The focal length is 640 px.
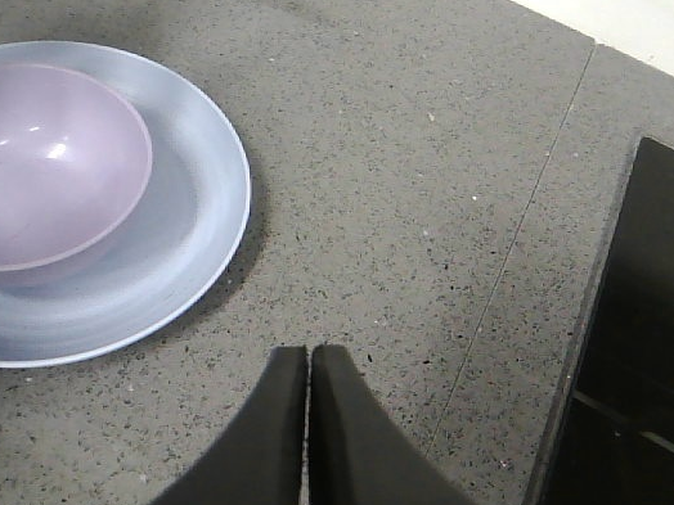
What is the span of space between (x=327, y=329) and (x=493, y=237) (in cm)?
13.6

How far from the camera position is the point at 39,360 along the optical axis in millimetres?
286

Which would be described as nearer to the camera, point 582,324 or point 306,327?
point 306,327

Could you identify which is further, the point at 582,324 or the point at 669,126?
the point at 669,126

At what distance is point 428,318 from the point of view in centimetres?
37.7

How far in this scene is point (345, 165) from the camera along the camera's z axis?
16.80 inches

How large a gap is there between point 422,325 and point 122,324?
0.546 feet

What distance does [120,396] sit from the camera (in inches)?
12.37

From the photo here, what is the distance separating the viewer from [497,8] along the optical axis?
566mm

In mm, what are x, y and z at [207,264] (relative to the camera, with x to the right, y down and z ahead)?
(-70, 6, 340)

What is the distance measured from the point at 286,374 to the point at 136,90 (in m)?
0.345

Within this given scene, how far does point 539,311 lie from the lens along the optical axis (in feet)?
1.300

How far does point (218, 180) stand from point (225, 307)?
0.079 m

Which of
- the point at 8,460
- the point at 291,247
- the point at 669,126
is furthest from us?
the point at 669,126

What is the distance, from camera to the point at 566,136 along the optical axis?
0.491 meters

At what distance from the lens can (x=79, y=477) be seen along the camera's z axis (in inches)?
11.48

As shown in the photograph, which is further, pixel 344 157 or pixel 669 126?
pixel 669 126

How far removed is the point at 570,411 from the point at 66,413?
0.262 m

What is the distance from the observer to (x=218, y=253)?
0.342 metres

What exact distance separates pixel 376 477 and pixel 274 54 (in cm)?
43.8

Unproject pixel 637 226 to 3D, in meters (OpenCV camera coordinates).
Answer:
(0.205, -0.018, 0.447)

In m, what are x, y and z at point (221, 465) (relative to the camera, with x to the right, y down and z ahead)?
(-0.014, 0.026, 0.077)

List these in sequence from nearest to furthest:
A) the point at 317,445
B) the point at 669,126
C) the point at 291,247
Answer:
the point at 317,445 < the point at 291,247 < the point at 669,126
